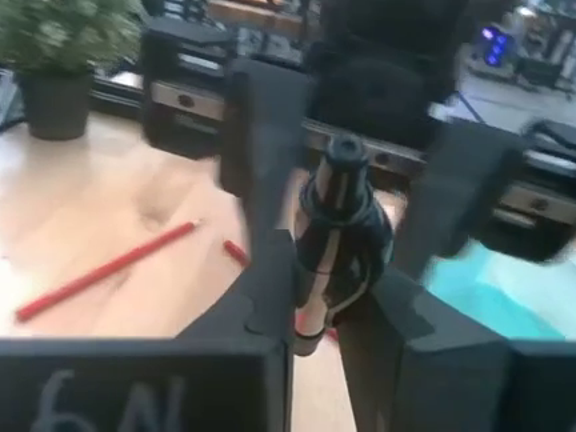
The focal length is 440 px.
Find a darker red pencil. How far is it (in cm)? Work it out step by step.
Pixel: (152, 246)
Opposite edges: (16, 318), (194, 221)
Size in pixels = sqrt((194 - 16)**2 + (318 - 221)**2) = 203 px
True size ~ 16.7 cm
Depth = focal length * true size / size in pixels = 440 * 16.7 / 203 = 36.2 cm
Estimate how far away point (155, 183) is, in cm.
46.3
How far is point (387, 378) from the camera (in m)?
0.065
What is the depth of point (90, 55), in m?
0.433
